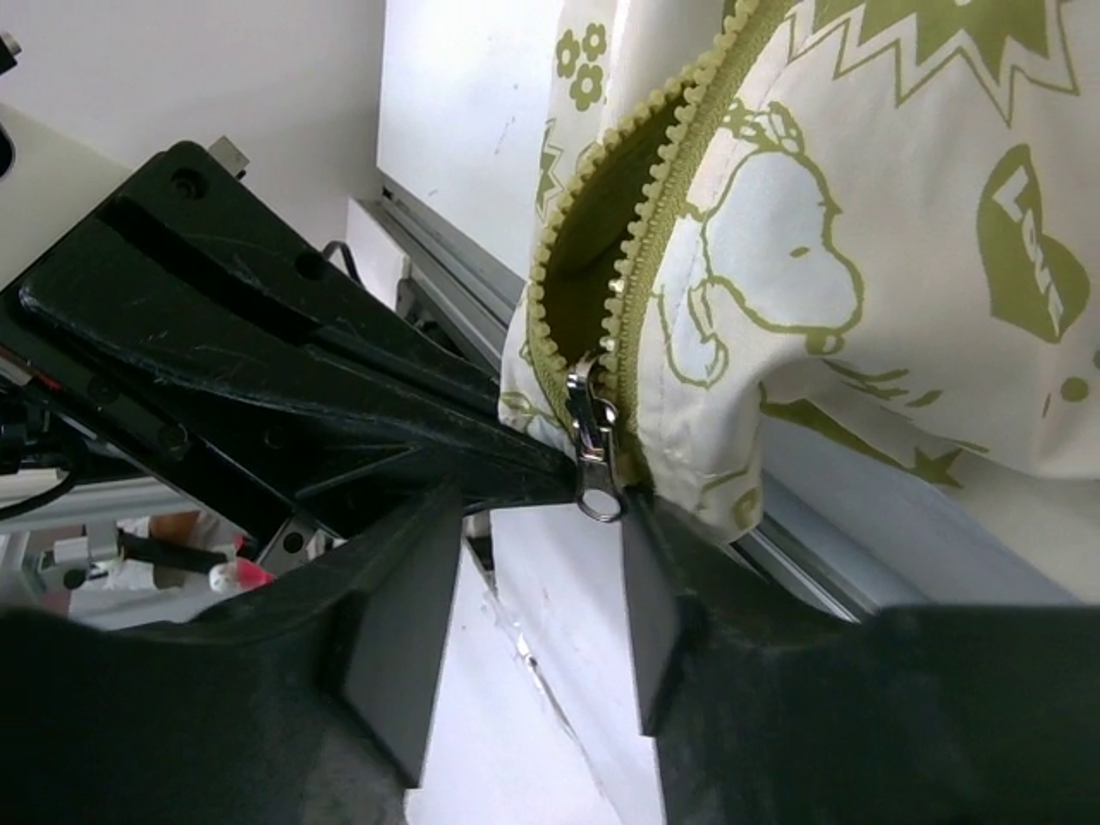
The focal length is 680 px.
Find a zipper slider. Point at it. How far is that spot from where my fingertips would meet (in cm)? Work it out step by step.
Where the fingertips would meet: pixel (538, 494), depth ≈ 14.9 cm
Zipper slider: pixel (593, 413), depth ≈ 13.7 cm
Forward = object depth − fingertip depth = 13.7 − 14.9 = -1.2 cm
Right of the fingertips ≈ 1.2 cm
Down from the fingertips ≈ -1.8 cm
Straight-line distance = √(forward² + right² + down²) = √((-1.2)² + 1.2² + (-1.8)²) = 2.5 cm
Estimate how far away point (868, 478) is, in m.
0.18
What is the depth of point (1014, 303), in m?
0.11
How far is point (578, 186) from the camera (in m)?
0.14
